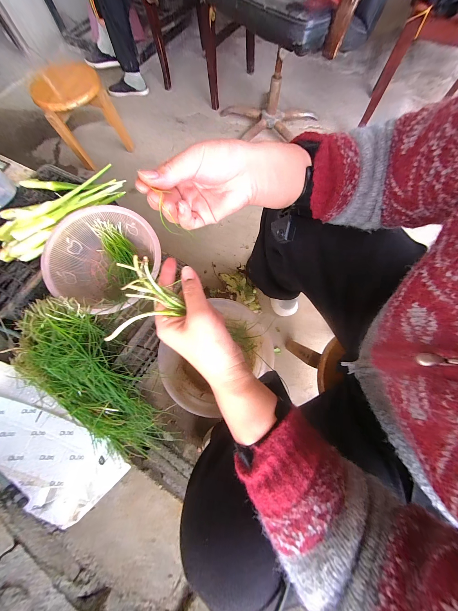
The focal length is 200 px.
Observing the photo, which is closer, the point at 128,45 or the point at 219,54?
the point at 128,45

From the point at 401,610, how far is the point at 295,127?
62.20 inches

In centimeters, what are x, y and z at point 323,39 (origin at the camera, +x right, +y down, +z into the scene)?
(30.5, -86.1, 66.2)

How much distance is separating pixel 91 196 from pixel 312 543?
79.4cm

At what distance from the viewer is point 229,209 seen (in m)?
0.228

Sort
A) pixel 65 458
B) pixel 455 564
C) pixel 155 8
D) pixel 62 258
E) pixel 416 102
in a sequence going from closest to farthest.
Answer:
1. pixel 455 564
2. pixel 65 458
3. pixel 62 258
4. pixel 155 8
5. pixel 416 102

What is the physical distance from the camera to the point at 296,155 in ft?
0.739

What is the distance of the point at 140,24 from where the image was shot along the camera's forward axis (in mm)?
1219

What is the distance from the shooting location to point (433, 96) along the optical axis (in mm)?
1142

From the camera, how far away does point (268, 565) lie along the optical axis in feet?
0.645

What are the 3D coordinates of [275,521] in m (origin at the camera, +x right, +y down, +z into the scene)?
(0.040, 0.183, 0.173)

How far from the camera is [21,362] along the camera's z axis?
45.0 cm

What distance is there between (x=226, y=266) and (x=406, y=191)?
2.108 feet

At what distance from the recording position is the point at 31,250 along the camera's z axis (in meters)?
0.563

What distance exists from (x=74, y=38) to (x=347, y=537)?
2322mm

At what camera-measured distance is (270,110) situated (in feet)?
3.401

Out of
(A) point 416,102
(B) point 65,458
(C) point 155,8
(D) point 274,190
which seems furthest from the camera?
(A) point 416,102

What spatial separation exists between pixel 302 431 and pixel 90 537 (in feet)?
1.859

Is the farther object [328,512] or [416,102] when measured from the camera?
[416,102]

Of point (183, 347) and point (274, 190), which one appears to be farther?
point (274, 190)

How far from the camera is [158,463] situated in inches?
21.51

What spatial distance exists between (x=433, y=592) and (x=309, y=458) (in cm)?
8.9

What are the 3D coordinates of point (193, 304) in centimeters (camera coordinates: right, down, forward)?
(-3.5, -0.1, 19.9)
